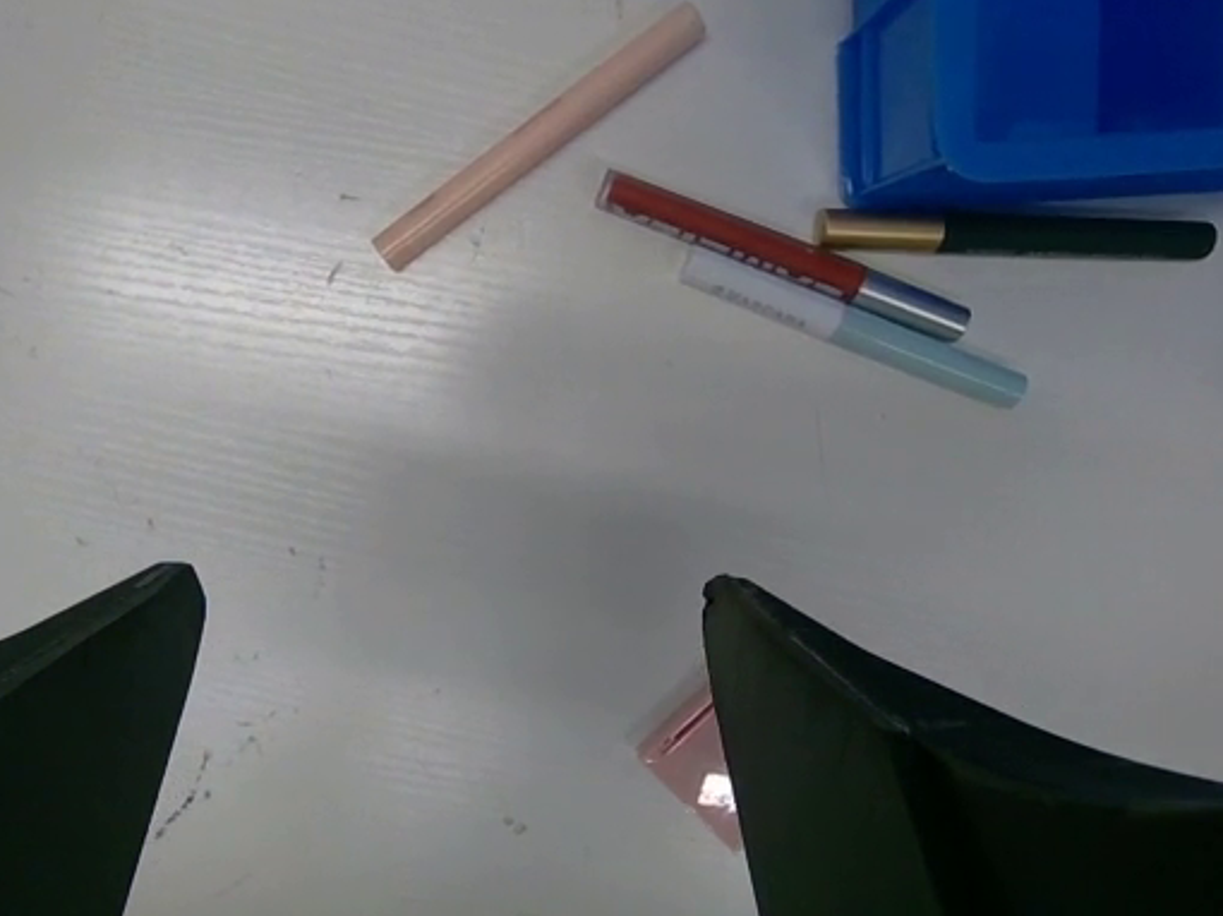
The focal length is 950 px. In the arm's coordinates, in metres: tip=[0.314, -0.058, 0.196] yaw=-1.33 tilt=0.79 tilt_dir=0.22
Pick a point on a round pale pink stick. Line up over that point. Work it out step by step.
Round pale pink stick: pixel (679, 32)
Spot straight below the gripper: (458, 482)
Error right in the picture ≈ 0.073 m
Error up in the picture ≈ 0.150 m
Picture right, in the arm's axes = (cos(yaw), sin(yaw)) = (cos(-1.33), sin(-1.33)) = (0.238, -0.971)
Picture up, in the arm's axes = (-sin(yaw), cos(yaw)) = (0.971, 0.238)
Move = error right × picture right + error up × picture up = 0.073 × (0.238, -0.971) + 0.150 × (0.971, 0.238) = (0.163, -0.035) m
Goal = tip + move = (0.314, -0.058) + (0.163, -0.035) = (0.477, -0.093) m
Distance to move = √(0.163² + (-0.035)²) = 0.167 m
Lined up before the move (within 0.02 m)? 0.167 ≥ 0.02, so no
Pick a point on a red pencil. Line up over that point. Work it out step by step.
Red pencil: pixel (653, 207)
Spot straight below the gripper: (458, 482)
Error right in the picture ≈ 0.065 m
Error up in the picture ≈ 0.092 m
Picture right, in the arm's axes = (cos(yaw), sin(yaw)) = (cos(-1.33), sin(-1.33)) = (0.238, -0.971)
Picture up, in the arm's axes = (-sin(yaw), cos(yaw)) = (0.971, 0.238)
Move = error right × picture right + error up × picture up = 0.065 × (0.238, -0.971) + 0.092 × (0.971, 0.238) = (0.105, -0.041) m
Goal = tip + move = (0.314, -0.058) + (0.105, -0.041) = (0.419, -0.099) m
Distance to move = √(0.105² + (-0.041)²) = 0.113 m
Lined up before the move (within 0.02 m)? 0.113 ≥ 0.02, so no
